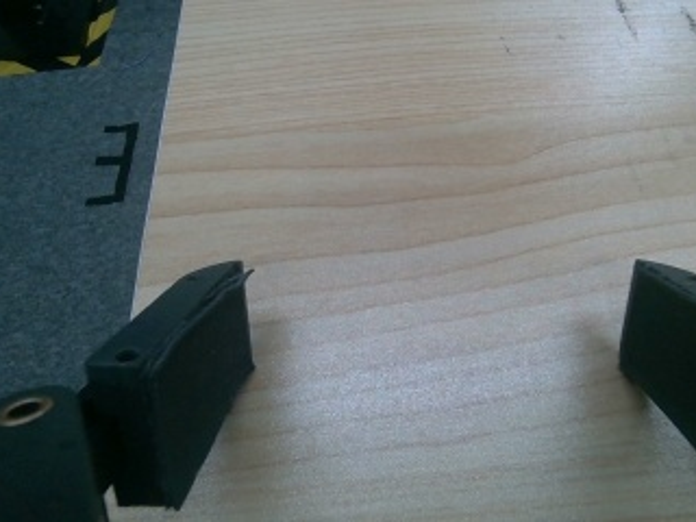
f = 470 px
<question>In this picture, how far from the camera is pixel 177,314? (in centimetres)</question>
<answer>About 7.3 centimeters.</answer>
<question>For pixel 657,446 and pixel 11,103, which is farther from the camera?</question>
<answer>My answer is pixel 11,103.</answer>
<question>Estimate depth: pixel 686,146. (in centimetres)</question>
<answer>12.2 centimeters.</answer>
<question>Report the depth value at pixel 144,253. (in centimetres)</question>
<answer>Looks like 12.0 centimeters.</answer>
